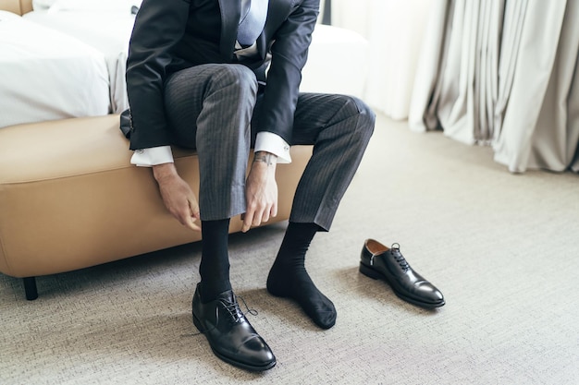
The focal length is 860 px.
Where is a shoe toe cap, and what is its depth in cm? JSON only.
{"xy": [256, 352], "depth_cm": 179.4}
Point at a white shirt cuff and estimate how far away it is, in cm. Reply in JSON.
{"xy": [152, 156], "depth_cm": 190.1}
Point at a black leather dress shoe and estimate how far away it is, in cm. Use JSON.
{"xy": [231, 332], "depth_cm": 182.8}
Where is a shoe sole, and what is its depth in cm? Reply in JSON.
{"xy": [397, 293], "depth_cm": 208.1}
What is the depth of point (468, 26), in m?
3.108
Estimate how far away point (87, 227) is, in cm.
195.4
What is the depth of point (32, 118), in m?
2.107
